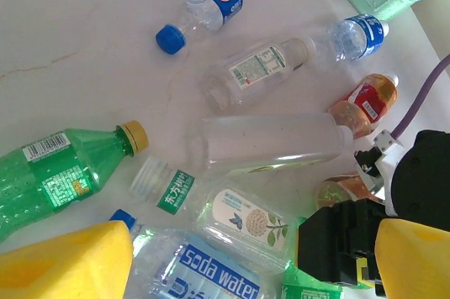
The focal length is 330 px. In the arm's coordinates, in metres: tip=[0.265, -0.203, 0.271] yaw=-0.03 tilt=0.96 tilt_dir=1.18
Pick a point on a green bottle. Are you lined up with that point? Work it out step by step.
Green bottle: at (27, 186)
Spot straight below the gripper: (129, 257)
Error right in the image ≈ -0.085 m
Error up in the image ≈ 0.046 m
Image right, in the arm's axes = (cos(yaw), sin(yaw)) = (cos(-0.03), sin(-0.03)) = (1.000, -0.030)
Image up, in the arm's axes = (-sin(yaw), cos(yaw)) = (0.030, 1.000)
Move = error right * image right + error up * image up = -0.085 * (1.000, -0.030) + 0.046 * (0.030, 1.000) = (-0.084, 0.049) m
Goal = tip + move = (0.265, -0.203) + (-0.084, 0.049) = (0.181, -0.154) m
Length of the move = sqrt((-0.084)^2 + 0.049^2) = 0.097 m
Lined up (within 0.02 m)? 0.097 >= 0.02, so no
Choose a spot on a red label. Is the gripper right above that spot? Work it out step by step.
Red label: at (363, 96)
Spot straight below the gripper: (129, 257)
Error right in the image ≈ 0.260 m
Error up in the image ≈ 0.193 m
Image right, in the arm's axes = (cos(yaw), sin(yaw)) = (cos(-0.03), sin(-0.03)) = (1.000, -0.030)
Image up, in the arm's axes = (-sin(yaw), cos(yaw)) = (0.030, 1.000)
Move = error right * image right + error up * image up = 0.260 * (1.000, -0.030) + 0.193 * (0.030, 1.000) = (0.266, 0.185) m
Goal = tip + move = (0.265, -0.203) + (0.266, 0.185) = (0.531, -0.018) m
Length of the move = sqrt(0.266^2 + 0.185^2) = 0.324 m
Lined up (within 0.02 m)? 0.324 >= 0.02, so no
